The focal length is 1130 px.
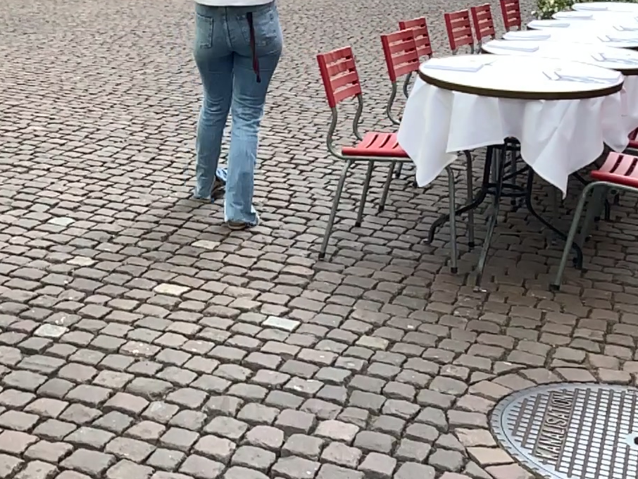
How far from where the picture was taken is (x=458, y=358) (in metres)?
3.46

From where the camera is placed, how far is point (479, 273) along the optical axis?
14.1 feet

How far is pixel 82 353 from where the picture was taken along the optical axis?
3.21 m

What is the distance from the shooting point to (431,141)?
409 cm

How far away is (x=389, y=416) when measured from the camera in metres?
3.02

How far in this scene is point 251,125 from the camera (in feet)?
15.2

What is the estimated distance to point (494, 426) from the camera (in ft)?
9.88

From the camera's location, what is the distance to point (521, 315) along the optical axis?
12.7ft

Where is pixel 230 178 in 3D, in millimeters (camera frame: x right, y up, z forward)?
(-369, 256, 4709)

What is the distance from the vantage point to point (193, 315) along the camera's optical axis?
3.59 meters

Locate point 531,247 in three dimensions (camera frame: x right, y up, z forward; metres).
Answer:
(0.84, -0.03, 4.67)
